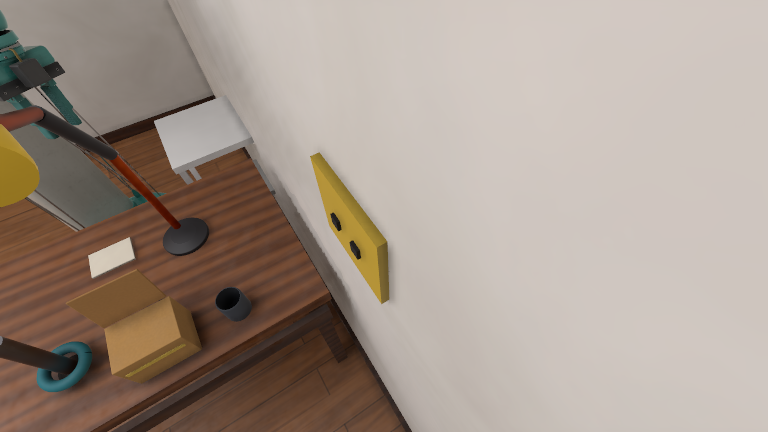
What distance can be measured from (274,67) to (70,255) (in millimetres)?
1038

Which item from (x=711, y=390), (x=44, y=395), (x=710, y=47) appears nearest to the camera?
(x=710, y=47)

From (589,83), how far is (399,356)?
72.2 cm

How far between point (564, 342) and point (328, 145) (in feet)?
1.111

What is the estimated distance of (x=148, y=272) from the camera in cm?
102.2

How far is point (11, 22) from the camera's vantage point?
1.836 metres

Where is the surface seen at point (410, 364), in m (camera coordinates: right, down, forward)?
(0.051, 0.288, 0.673)

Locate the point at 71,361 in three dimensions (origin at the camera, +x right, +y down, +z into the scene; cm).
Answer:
(-76.0, 35.4, 84.5)

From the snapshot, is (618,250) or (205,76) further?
(205,76)

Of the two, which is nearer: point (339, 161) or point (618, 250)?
point (618, 250)

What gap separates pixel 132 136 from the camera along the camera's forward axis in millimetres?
2542

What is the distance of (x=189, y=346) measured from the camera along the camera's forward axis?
2.782 ft

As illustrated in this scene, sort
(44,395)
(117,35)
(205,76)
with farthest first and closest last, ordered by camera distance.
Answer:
(205,76), (117,35), (44,395)

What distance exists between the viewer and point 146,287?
2.648ft

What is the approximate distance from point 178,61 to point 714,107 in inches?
115.45

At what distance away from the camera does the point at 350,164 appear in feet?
1.295

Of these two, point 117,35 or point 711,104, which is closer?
point 711,104

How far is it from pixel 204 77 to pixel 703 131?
3001 mm

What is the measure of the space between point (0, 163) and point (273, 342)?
72.1 centimetres

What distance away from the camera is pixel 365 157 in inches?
13.37

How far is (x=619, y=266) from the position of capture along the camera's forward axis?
0.139 meters

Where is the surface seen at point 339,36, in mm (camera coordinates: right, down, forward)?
(-34, -136, 263)

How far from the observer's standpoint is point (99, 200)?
5.467 feet
